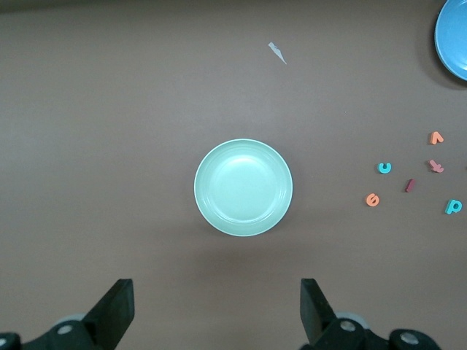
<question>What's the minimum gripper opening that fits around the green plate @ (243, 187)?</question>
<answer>198 millimetres.</answer>
